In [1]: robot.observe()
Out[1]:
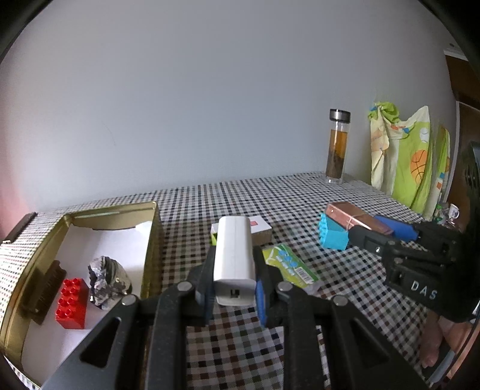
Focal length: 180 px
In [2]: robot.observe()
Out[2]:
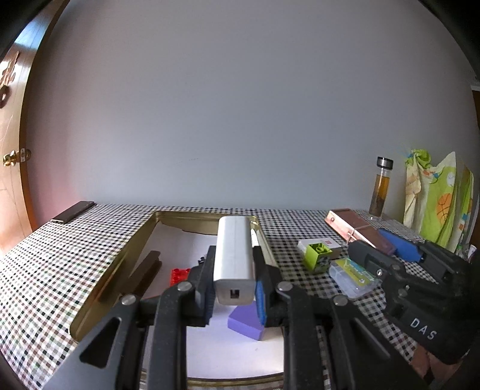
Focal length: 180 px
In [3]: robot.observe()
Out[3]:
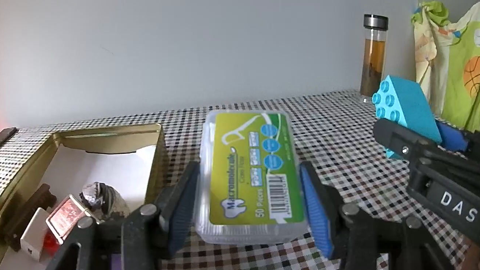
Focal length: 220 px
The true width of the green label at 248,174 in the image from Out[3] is 4 cm.
